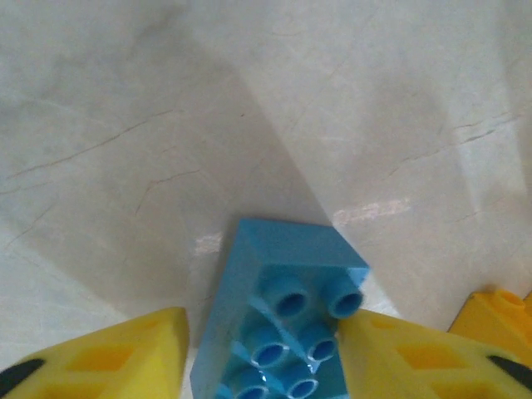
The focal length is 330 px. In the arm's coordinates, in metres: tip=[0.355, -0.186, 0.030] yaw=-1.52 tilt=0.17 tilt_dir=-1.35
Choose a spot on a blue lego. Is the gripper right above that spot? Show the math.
Blue lego: at (283, 258)
Going straight down, the gripper lands at: (264, 324)
Gap right in the image ≈ 0.003 m
Gap up in the image ≈ 0.027 m
Image right, in the arm's axes = (cos(yaw), sin(yaw)) = (cos(-1.52), sin(-1.52)) = (0.051, -0.999)
Image up, in the arm's axes = (-sin(yaw), cos(yaw)) = (0.999, 0.051)
Move = gap right * image right + gap up * image up = 0.003 * (0.051, -0.999) + 0.027 * (0.999, 0.051) = (0.027, -0.002) m
Goal = tip + move = (0.355, -0.186) + (0.027, -0.002) = (0.382, -0.188) m
Distance to move = sqrt(0.027^2 + (-0.002)^2) = 0.027 m
Lined up (within 0.02 m)? 0.027 >= 0.02, so no
